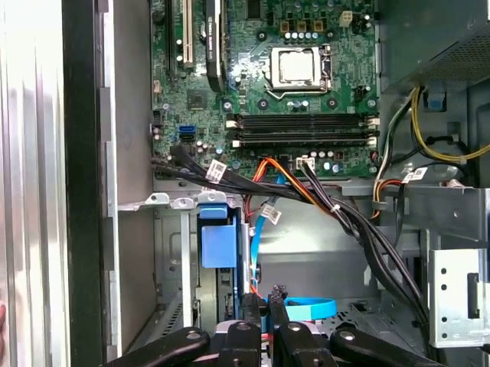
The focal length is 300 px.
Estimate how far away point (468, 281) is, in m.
0.185
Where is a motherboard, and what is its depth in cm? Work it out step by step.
Position in the image: (259, 79)
Opposite edges: (153, 89), (376, 89)
Size in pixels = 376 - 153 = 223 px
True size ≈ 24.2 cm
Depth = focal length × true size / size in pixels = 300 × 24.2 / 223 = 32.6 cm
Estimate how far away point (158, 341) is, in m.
0.101
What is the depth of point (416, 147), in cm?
30.6
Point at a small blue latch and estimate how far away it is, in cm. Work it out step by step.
Position in the image: (218, 238)
Opposite edges: (219, 225), (219, 267)
Size in pixels = 267 - 225 = 42 px
True size ≈ 2.6 cm
Depth = focal length × true size / size in pixels = 300 × 2.6 / 42 = 18.6 cm
